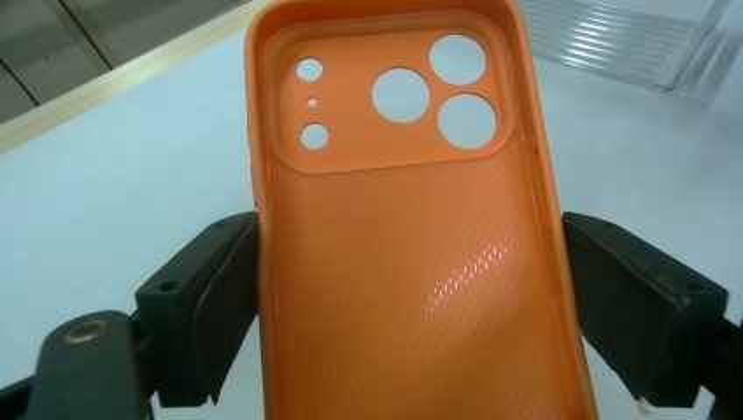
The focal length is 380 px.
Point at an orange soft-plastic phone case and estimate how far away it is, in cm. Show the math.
Location: (419, 322)
Endpoints: (259, 219), (557, 202)
Apparent size = √((557 − 259)² + (219 − 202)²) = 298 px
Real size ≈ 6.8 cm
Distance from the camera = focal length × real size ÷ apparent size = 380 × 6.8 ÷ 298 = 8.7 cm
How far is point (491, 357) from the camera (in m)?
0.086
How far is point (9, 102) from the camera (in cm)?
108.9
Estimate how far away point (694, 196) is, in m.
0.195
